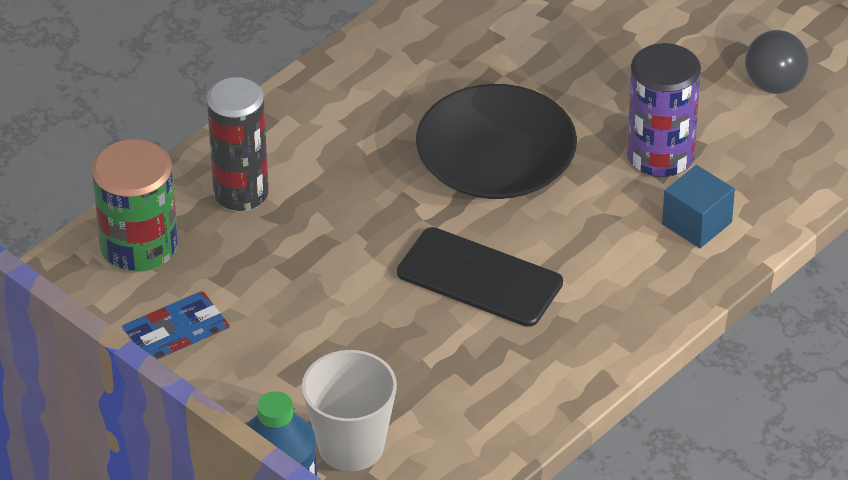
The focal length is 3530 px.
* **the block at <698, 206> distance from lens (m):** 3.3
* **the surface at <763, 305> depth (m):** 4.6
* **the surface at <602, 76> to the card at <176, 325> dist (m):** 0.5
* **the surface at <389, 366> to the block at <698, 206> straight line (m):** 0.4
